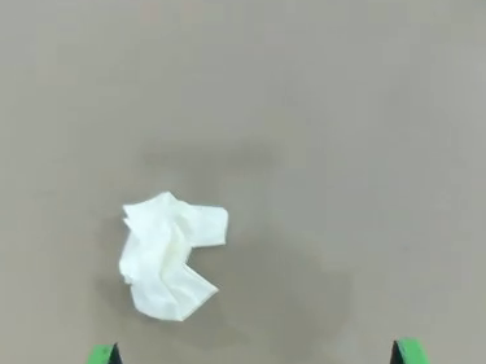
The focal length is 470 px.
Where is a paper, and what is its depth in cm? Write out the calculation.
Pixel: (167, 228)
Opposite edges: (168, 318), (176, 199)
Span in pixels = √((176 - 168)² + (318 - 199)²) = 119 px
Physical span ≈ 6.8 cm
Distance = focal length × physical span / span in pixels = 470 × 6.8 / 119 = 26.9 cm
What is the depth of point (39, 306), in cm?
27.3
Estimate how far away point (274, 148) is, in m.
0.288
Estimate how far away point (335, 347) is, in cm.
29.3
